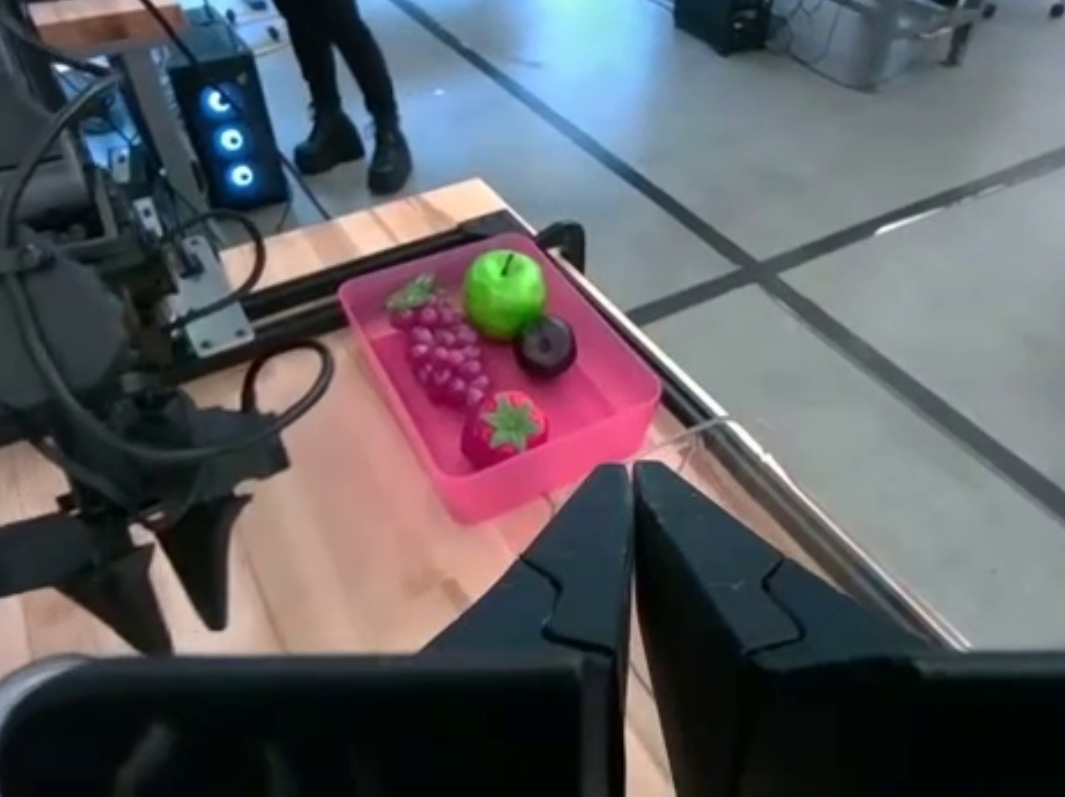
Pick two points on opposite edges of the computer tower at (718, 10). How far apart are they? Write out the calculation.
True size ≈ 46.4 cm
Edges: (673, 10), (770, 10)
Size in the image = 770 - 673 = 97 px
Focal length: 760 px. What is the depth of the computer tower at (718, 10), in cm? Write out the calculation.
Depth = focal length × true size / size in the image = 760 × 46.4 / 97 = 363.5 cm
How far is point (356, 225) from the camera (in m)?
0.85
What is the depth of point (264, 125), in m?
2.29
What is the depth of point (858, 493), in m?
1.65
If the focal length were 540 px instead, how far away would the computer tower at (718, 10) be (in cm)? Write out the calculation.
Depth = focal length × true size / size in the image = 540 × 46.4 / 97 = 258.3 cm
